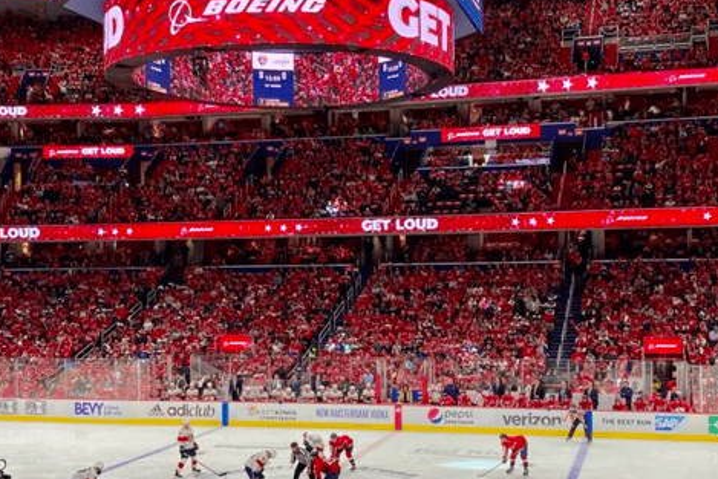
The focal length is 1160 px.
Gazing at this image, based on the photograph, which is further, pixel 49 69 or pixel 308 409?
pixel 49 69

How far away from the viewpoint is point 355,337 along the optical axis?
125 feet

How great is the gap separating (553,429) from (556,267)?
10.7 m

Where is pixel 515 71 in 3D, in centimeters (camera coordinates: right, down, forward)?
(600, -648, 4455)

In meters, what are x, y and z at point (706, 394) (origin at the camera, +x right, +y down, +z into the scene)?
(8.98, 3.98, 30.55)

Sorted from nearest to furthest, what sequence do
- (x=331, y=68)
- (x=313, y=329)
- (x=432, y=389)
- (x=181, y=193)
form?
(x=331, y=68), (x=432, y=389), (x=313, y=329), (x=181, y=193)

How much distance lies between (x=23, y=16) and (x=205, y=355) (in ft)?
83.0

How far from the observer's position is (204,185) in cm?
4667

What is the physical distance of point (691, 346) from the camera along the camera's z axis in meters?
34.6

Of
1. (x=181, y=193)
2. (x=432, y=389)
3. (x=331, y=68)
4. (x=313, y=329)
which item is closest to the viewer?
(x=331, y=68)

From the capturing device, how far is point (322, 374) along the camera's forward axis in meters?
33.9

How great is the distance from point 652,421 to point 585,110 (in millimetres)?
18701

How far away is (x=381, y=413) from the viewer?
3317 centimetres

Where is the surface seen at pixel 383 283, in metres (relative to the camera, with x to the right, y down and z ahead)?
(0.87, 1.59, 41.82)

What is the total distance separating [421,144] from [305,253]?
6.38 meters

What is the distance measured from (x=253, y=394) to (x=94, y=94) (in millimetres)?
18959

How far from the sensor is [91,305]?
43.1m

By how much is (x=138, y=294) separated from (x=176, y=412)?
10330 millimetres

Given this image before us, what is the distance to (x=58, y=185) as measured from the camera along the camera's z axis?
48.2 m

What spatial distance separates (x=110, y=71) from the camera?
18588 mm

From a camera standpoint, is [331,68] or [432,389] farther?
[432,389]

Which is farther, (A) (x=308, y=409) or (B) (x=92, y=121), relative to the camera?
(B) (x=92, y=121)

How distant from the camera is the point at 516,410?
32.0 m
